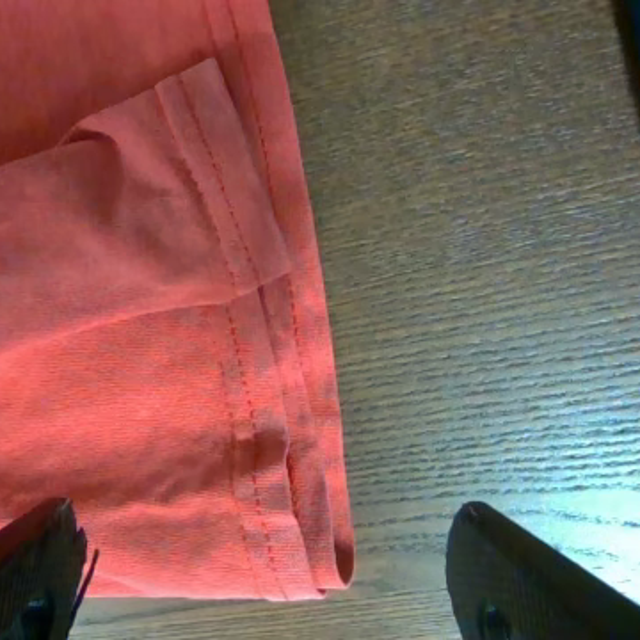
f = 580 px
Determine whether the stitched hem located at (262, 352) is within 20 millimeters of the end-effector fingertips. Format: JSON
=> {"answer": false}
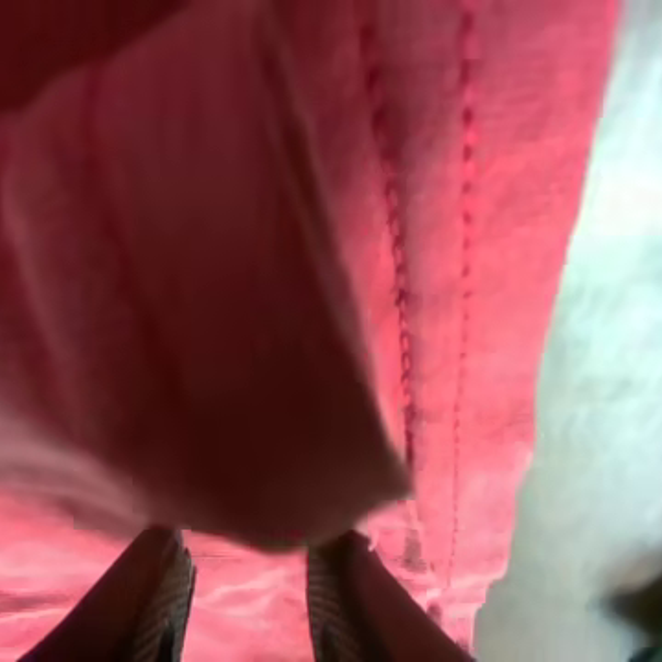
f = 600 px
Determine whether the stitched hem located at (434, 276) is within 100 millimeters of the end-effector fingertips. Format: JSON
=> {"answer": true}
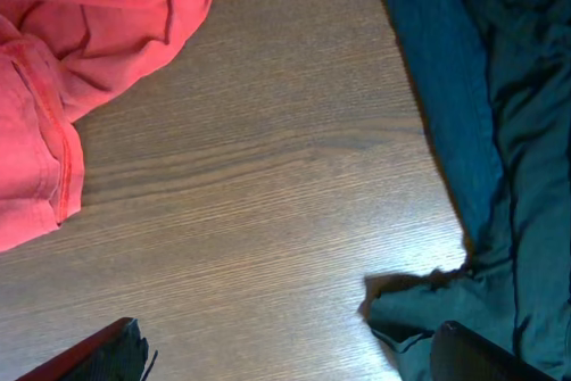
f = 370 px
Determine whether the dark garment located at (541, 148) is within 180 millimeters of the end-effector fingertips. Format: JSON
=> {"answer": false}
